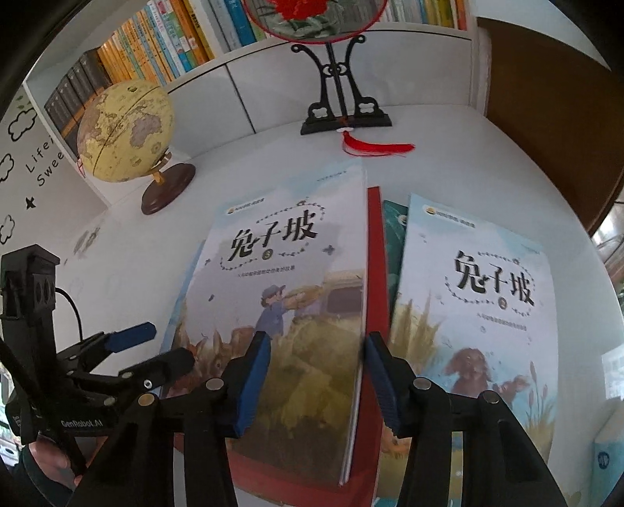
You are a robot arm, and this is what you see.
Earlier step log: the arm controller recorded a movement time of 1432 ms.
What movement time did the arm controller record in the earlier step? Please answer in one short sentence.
The recorded movement time was 1432 ms.
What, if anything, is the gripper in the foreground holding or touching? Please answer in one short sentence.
The foreground gripper's jaws are open over the books, and it does not appear to be holding anything.
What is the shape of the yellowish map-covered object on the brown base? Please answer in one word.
Spherical
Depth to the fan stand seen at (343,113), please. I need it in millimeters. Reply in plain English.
The fan stand seen at (343,113) lies at roughly 331 mm from the camera.
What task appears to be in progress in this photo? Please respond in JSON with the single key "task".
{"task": "handling books on a table"}
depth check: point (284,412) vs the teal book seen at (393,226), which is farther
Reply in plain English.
Between point (284,412) and the teal book seen at (393,226), the object deeper in the scene is the teal book seen at (393,226).
